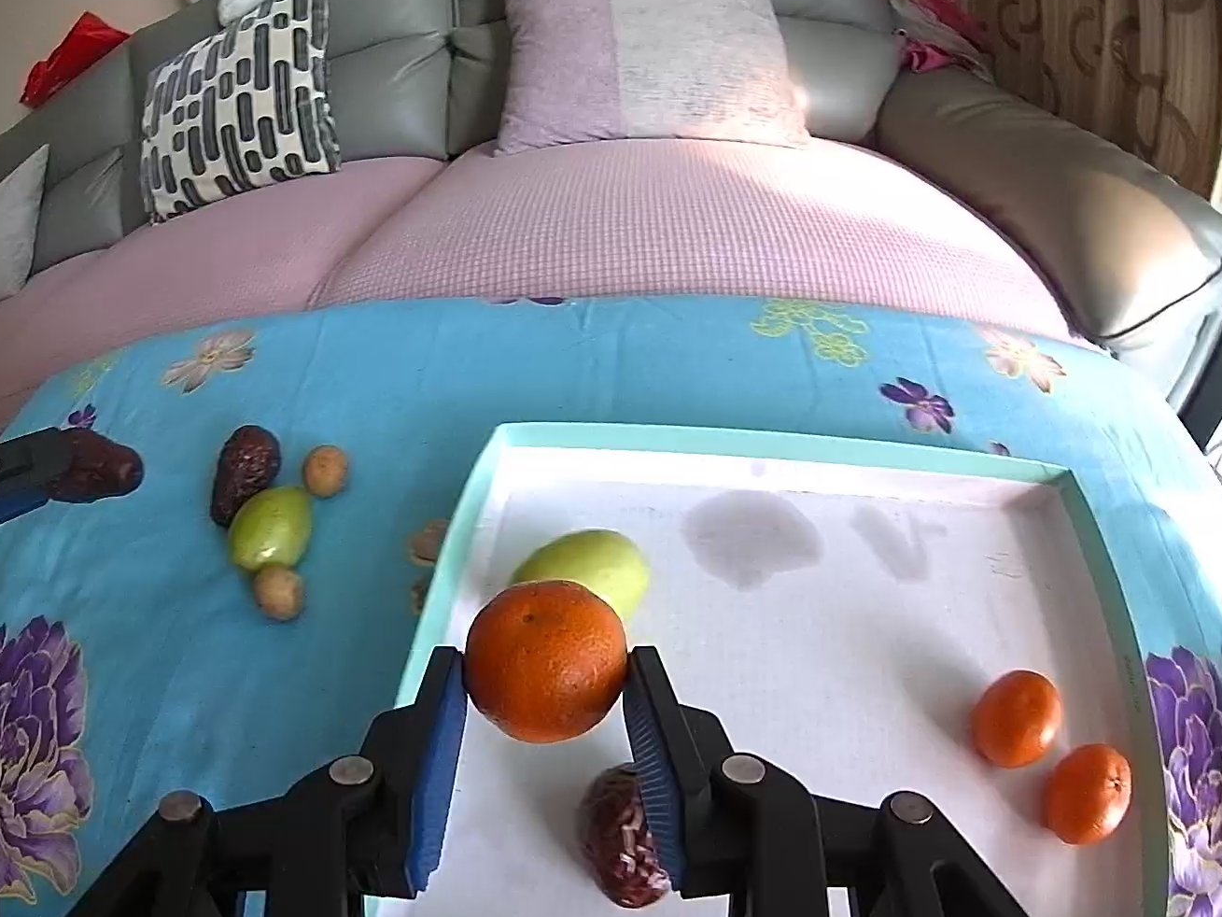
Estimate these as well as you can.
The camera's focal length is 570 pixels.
The real-world width of the orange near (543,656) is close to 32 mm.
Of the white shallow tray near (839,592) and the orange near (543,656), the one farther from the camera is the white shallow tray.
